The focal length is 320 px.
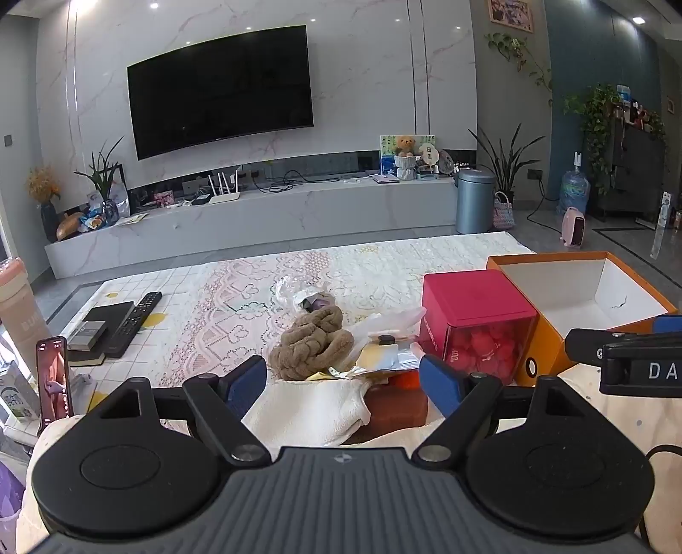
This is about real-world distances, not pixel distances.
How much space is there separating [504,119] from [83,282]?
3262mm

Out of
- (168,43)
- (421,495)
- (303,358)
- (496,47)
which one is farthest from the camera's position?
(496,47)

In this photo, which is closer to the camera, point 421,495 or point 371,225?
point 421,495

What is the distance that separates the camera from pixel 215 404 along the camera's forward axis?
7.8cm

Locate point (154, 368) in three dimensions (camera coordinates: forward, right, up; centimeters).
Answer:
(43.5, -30.4, -13.2)

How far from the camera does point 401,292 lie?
23.12 inches

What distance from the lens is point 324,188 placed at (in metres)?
1.838

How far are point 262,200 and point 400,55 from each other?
1310 mm

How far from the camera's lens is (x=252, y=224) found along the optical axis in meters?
1.836

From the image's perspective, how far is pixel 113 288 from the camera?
2.249ft

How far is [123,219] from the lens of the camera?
5.719ft

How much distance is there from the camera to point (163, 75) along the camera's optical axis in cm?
140.8

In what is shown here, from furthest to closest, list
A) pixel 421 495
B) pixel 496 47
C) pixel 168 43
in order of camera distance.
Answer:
pixel 496 47
pixel 168 43
pixel 421 495

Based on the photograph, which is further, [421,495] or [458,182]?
[458,182]

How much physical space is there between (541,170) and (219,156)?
96.37 inches

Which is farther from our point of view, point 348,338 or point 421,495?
point 348,338

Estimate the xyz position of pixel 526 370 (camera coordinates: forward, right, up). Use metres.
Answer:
(0.348, 0.234, -0.108)

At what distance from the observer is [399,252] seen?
739 millimetres

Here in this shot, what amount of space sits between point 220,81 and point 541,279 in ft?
6.302

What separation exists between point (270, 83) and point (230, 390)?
1957 mm

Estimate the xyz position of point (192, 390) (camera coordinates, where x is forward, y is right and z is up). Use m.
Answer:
(0.084, -0.045, -0.031)

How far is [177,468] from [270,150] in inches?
81.80

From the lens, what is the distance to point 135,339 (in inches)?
19.68
